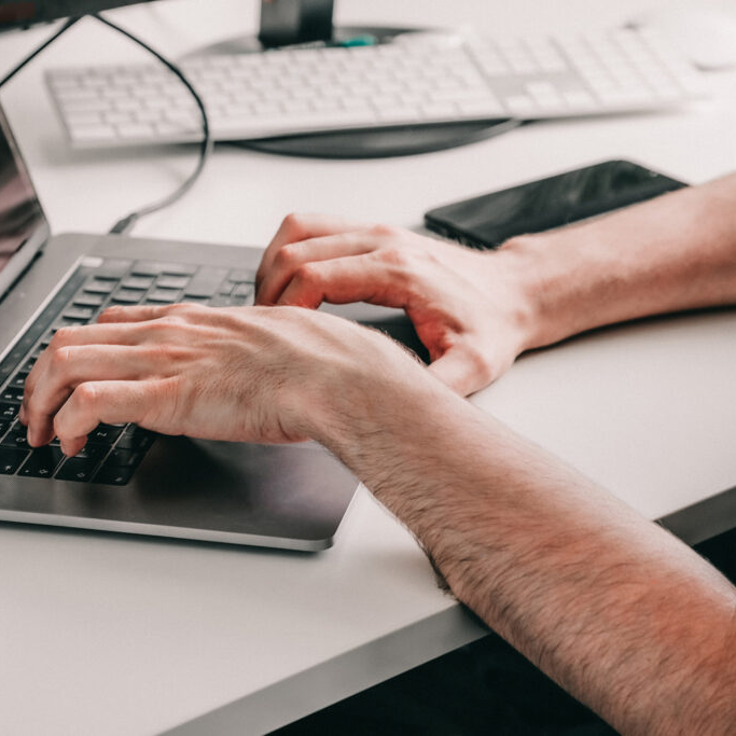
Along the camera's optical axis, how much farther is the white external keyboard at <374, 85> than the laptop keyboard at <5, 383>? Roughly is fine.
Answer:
The white external keyboard at <374, 85> sits 27 cm further back.
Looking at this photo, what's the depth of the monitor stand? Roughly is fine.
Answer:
I'd say 103 cm.
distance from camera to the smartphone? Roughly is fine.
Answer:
The depth is 94 cm.
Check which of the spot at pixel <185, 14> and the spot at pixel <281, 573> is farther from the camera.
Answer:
The spot at pixel <185, 14> is the farther one.
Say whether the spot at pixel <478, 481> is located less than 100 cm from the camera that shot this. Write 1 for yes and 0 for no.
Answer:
1
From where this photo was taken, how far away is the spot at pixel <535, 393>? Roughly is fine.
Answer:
Depth: 80 cm.
